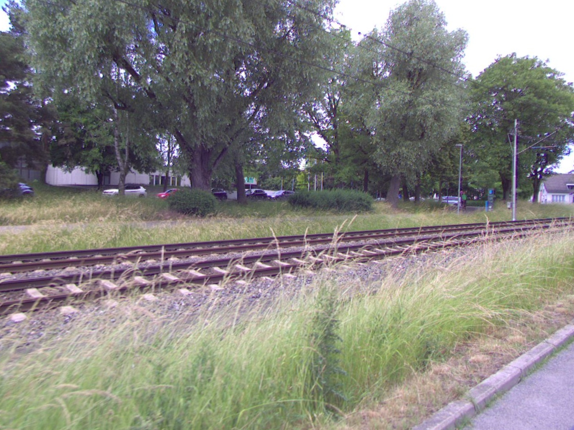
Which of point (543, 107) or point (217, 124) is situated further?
point (543, 107)

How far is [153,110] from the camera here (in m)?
22.2

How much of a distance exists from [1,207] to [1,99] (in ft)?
22.8

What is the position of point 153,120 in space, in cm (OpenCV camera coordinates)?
(-676, -463, 2216)

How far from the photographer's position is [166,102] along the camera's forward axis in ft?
77.4

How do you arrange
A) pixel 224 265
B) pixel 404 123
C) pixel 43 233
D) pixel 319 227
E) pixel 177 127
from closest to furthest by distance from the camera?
pixel 224 265, pixel 43 233, pixel 319 227, pixel 177 127, pixel 404 123

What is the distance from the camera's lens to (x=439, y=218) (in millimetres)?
30935

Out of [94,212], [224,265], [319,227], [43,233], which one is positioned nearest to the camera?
[224,265]

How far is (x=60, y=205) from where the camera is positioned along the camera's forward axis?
63.9ft

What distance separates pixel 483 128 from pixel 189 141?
35684 mm

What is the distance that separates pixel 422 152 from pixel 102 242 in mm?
33781

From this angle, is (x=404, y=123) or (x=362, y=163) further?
(x=362, y=163)

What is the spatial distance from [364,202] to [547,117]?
91.3ft

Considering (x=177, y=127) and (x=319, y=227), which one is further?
(x=177, y=127)

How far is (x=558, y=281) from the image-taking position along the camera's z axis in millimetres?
7403

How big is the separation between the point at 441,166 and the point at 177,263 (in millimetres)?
44582

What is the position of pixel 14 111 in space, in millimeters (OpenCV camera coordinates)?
(-16648, -6069, 25687)

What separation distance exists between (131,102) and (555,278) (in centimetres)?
2207

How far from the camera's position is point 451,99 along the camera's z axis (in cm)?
3764

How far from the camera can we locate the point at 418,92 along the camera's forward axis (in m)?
38.6

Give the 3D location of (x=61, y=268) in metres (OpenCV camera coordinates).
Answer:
(-4.67, 1.07, 8.94)

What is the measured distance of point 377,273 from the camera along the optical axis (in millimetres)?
10190

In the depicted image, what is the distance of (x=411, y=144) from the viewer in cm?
4005
